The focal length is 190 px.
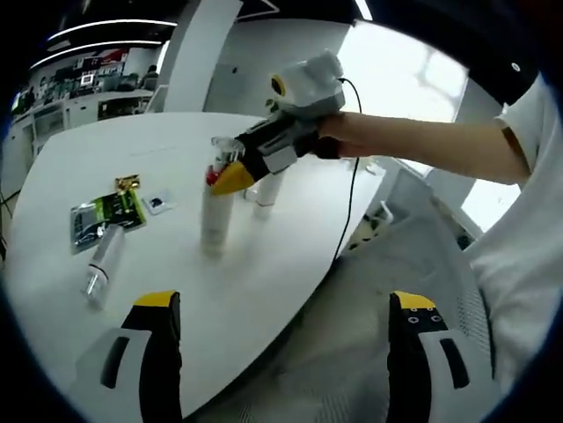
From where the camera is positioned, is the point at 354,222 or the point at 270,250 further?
the point at 354,222

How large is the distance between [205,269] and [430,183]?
96.10 inches

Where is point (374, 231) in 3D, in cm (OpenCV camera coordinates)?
(70.5, 15.8, 135.3)

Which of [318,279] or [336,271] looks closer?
[318,279]

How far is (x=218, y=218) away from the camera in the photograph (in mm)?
228

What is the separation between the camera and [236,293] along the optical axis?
231mm

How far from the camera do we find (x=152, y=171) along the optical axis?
1.217 ft

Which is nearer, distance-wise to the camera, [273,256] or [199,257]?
[199,257]

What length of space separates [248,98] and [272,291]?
128.89 inches

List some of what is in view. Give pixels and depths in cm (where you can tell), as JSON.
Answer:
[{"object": "green-and-black sachet", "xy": [105, 214]}, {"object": "clear tube", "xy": [102, 265]}, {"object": "small gold packet", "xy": [127, 184], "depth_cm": 29.8}, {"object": "white table", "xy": [264, 290], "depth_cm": 25.0}]

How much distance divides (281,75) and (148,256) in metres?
0.289

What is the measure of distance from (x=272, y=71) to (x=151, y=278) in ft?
10.459

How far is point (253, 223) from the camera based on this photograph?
361 millimetres

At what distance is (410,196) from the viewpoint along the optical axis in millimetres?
1362

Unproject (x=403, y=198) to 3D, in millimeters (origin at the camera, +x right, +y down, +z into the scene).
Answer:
(1030, -110, 1392)

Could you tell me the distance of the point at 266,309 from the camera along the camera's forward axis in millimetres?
226

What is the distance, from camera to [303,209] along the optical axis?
0.470 m

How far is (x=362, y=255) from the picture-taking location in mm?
314
